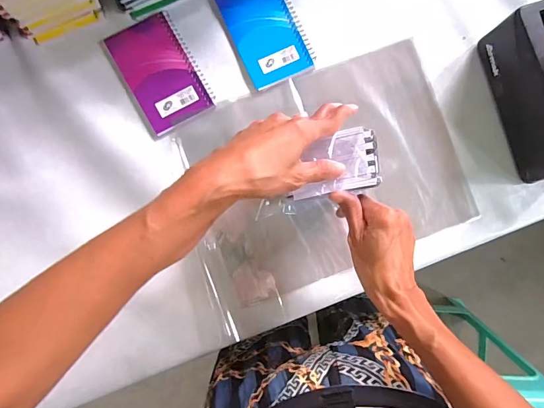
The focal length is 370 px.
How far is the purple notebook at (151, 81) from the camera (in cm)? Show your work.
Opposite edges: (131, 25), (186, 120)
True size ≈ 13.7 cm
Size in the image = √((186 − 131)² + (120 − 25)²) = 110 px
Depth = focal length × true size ÷ size in the image = 370 × 13.7 ÷ 110 = 46.1 cm
